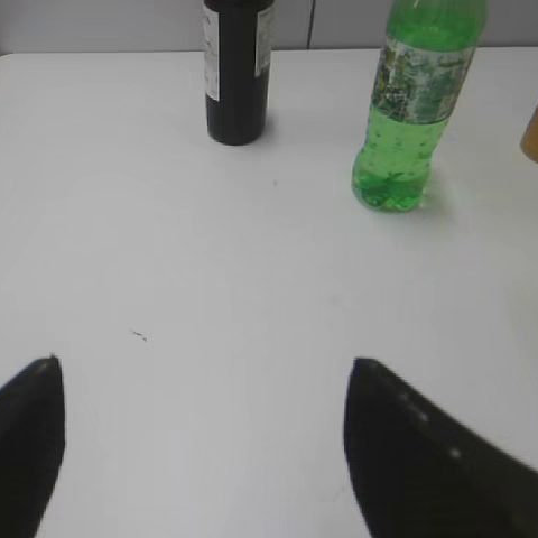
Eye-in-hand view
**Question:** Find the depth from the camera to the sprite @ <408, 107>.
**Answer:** 0.379 m.

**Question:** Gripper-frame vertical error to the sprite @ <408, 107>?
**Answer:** Up 0.034 m.

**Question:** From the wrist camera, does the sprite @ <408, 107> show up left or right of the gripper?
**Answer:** Right.

